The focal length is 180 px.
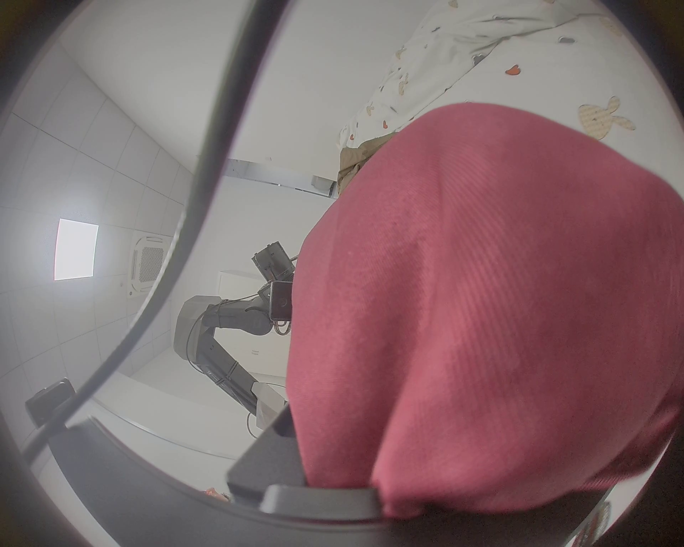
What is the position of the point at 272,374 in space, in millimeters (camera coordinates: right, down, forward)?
(-1166, 1694, 2773)

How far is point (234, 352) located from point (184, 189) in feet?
9.85

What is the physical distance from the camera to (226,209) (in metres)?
2.80

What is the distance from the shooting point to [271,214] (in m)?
2.99

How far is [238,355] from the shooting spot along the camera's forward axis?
262.5cm

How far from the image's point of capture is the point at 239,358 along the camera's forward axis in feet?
8.50

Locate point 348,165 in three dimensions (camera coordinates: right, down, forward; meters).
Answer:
(0.031, -0.452, 0.699)

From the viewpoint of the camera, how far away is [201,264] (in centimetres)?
267.2

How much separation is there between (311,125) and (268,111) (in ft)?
1.26

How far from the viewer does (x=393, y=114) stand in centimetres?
62.0

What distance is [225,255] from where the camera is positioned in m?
2.79

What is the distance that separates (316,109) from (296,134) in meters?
0.43

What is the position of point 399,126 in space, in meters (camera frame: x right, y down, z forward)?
(0.231, -0.588, 0.600)

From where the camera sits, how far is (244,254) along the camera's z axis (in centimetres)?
286.8

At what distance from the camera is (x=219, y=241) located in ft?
9.09
